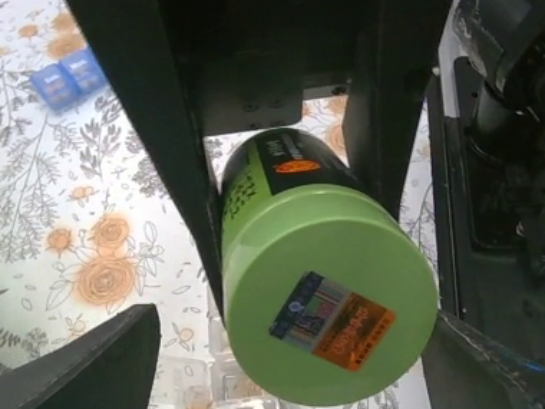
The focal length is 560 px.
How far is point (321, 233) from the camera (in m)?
0.12
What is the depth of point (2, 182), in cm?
45.8
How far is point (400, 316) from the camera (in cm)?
12.8
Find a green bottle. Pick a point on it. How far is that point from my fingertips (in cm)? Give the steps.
Where the fingertips would meet: pixel (289, 320), depth ≈ 14.9 cm
Green bottle: pixel (329, 290), depth ≈ 12.4 cm
Forward = object depth − fingertip depth = 12.4 − 14.9 = -2.5 cm
Right of the fingertips ≈ 0.9 cm
Down from the fingertips ≈ -1.0 cm
Straight-line distance = √(forward² + right² + down²) = √((-2.5)² + 0.9² + (-1.0)²) = 2.8 cm
